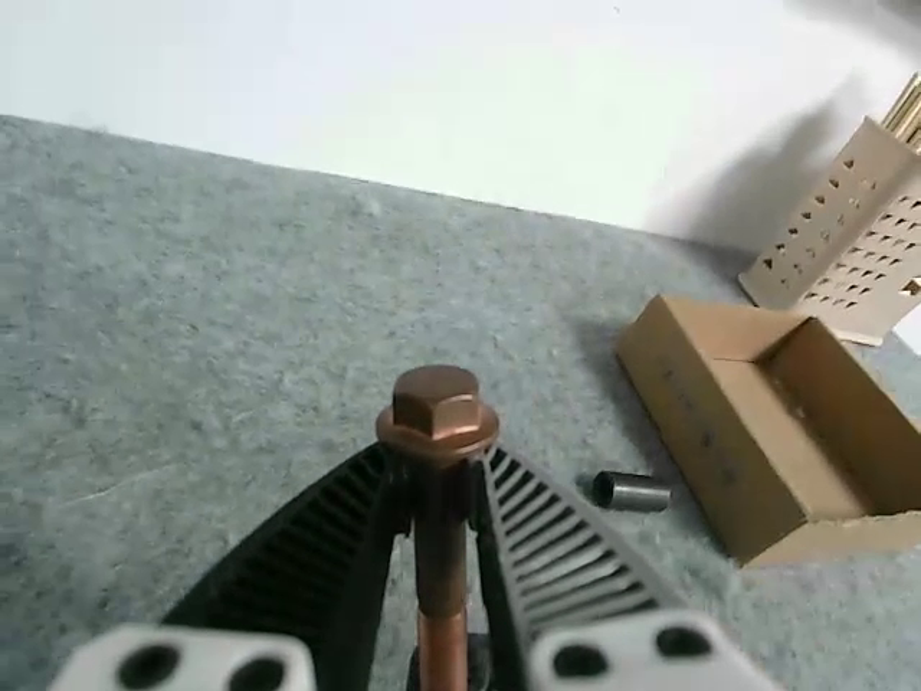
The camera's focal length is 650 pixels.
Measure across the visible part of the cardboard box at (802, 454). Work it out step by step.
True size ≈ 16.0 cm
Edges: (719, 305), (856, 551)
Apparent size = √((856 - 719)² + (551 - 305)²) = 282 px
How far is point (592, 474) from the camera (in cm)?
33.2
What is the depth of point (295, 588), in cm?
8.9
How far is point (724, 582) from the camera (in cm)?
31.4
